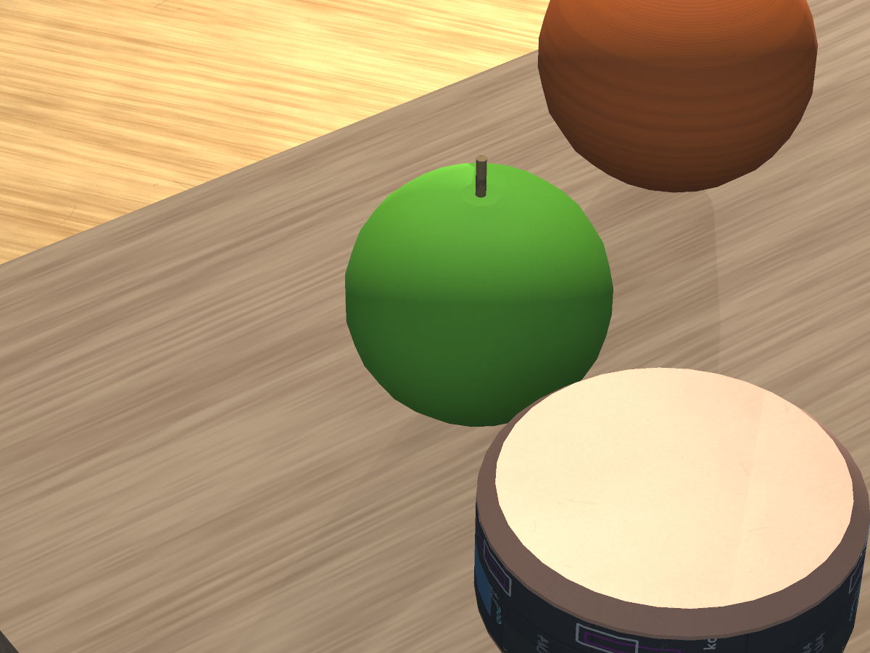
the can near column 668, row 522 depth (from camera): 22.2 inches.
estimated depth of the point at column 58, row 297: 26.7 inches.
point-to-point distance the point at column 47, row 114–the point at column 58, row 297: 26.8 inches.
